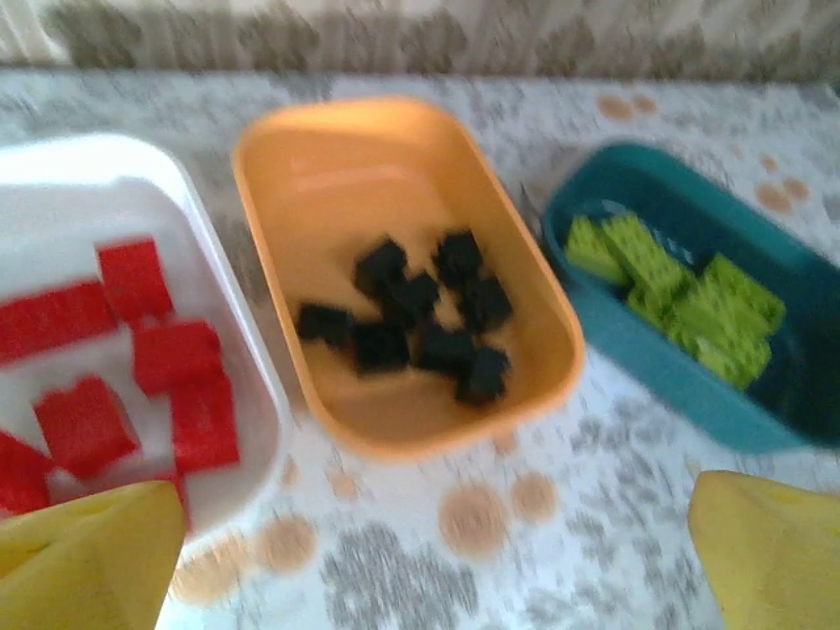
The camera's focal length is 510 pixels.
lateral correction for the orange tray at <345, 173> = Left: 6.4 centimetres.
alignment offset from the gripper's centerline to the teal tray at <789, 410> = Right: 26.7 centimetres, down: 15.4 centimetres.
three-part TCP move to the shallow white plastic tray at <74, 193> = Left: 22.0 centimetres, up: 0.3 centimetres, forward: 24.5 centimetres.
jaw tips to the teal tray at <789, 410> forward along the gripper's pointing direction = 23.7 centimetres.
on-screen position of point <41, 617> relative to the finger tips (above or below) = Below.
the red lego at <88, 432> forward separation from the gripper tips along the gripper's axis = 12.8 centimetres.
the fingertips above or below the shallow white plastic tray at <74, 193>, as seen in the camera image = Below.
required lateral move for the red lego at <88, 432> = Left.
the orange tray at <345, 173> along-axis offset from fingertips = 33.3 centimetres.
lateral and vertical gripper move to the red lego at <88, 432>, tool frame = Left: 16.7 centimetres, down: 8.8 centimetres.
